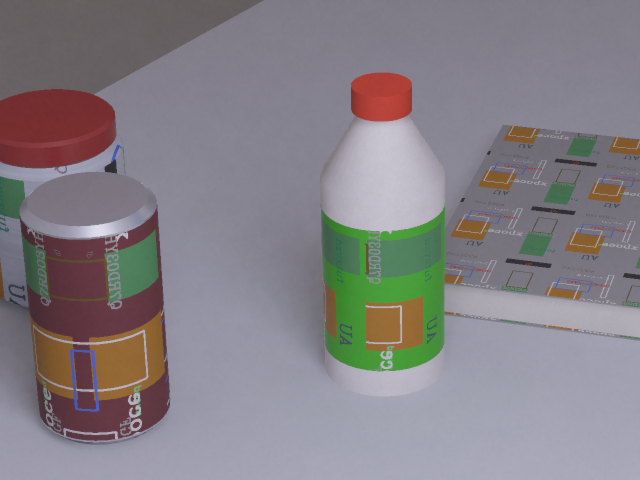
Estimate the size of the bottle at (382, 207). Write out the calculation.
Real span ≈ 16.6 cm
Edge pixels: (382, 72), (382, 395)
Span in pixels = 395 − 72 = 323 px
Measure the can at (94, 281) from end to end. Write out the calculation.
Real span ≈ 13.4 cm
Edge pixels: (84, 172), (111, 443)
Span in pixels = √((111 − 84)² + (443 − 172)²) = 272 px
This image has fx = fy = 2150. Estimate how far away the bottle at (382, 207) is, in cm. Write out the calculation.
Depth = focal length × real span / span in pixels = 2150 × 16.6 / 323 = 110.5 cm
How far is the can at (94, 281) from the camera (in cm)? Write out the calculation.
Depth = focal length × real span / span in pixels = 2150 × 13.4 / 272 = 105.9 cm
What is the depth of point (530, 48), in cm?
149.4
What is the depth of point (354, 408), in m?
1.089
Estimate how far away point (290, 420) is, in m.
1.081
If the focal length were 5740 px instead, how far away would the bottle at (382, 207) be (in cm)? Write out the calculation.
Depth = focal length × real span / span in pixels = 5740 × 16.6 / 323 = 295.0 cm
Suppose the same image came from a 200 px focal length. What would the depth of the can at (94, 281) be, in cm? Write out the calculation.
Depth = focal length × real span / span in pixels = 200 × 13.4 / 272 = 9.9 cm
